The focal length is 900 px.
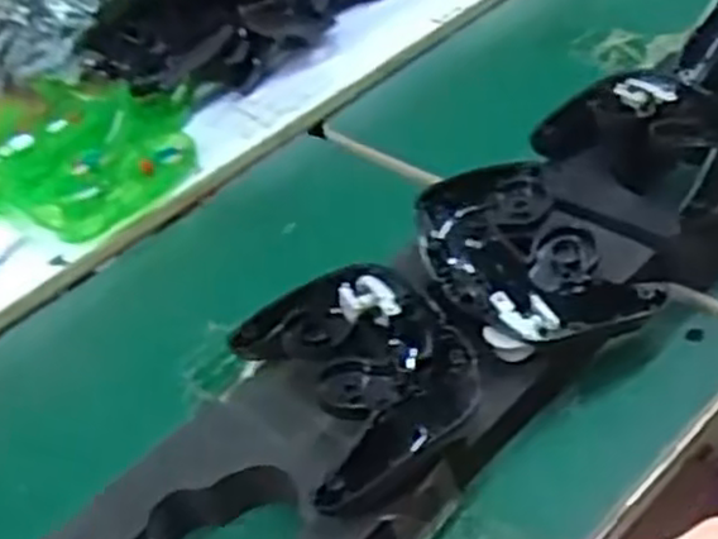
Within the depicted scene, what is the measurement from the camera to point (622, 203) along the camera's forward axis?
0.53 metres

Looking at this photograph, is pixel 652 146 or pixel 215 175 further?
pixel 215 175

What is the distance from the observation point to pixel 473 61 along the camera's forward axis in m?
0.75

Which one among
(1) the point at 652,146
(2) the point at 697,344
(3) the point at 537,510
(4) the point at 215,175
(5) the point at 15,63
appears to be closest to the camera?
(3) the point at 537,510

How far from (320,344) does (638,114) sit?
0.25 metres

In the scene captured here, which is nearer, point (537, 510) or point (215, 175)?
point (537, 510)

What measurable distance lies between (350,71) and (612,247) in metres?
0.38

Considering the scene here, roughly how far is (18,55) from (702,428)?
2.152 ft

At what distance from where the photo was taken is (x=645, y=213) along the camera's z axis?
52.1 cm

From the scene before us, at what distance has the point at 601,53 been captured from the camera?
0.73 metres

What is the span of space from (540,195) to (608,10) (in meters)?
0.34

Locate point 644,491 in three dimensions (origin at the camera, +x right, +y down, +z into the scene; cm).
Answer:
(13.6, 10.6, 42.7)

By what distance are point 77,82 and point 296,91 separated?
0.621 ft

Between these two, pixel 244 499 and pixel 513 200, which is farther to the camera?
pixel 513 200

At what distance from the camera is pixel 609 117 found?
54.2 cm

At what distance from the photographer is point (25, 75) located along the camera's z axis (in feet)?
2.67

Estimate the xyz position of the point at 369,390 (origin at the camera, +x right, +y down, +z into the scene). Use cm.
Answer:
(0.5, 5.8, 43.2)

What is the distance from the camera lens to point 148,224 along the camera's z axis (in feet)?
2.20

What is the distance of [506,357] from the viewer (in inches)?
18.06

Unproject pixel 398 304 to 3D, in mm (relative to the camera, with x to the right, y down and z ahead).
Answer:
(21, 19, 483)

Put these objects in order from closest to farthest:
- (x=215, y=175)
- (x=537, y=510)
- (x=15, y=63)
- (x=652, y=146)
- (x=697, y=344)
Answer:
1. (x=537, y=510)
2. (x=697, y=344)
3. (x=652, y=146)
4. (x=215, y=175)
5. (x=15, y=63)

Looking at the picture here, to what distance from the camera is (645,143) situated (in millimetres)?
539

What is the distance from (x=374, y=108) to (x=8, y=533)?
1.402 feet
